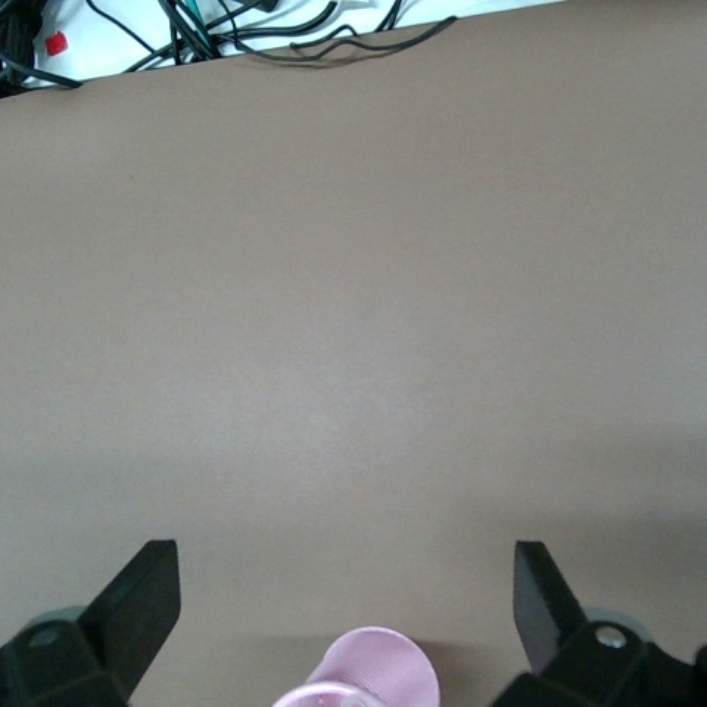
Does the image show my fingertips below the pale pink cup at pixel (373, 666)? No.
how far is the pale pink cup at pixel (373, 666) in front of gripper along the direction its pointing Roughly 0.149 metres.
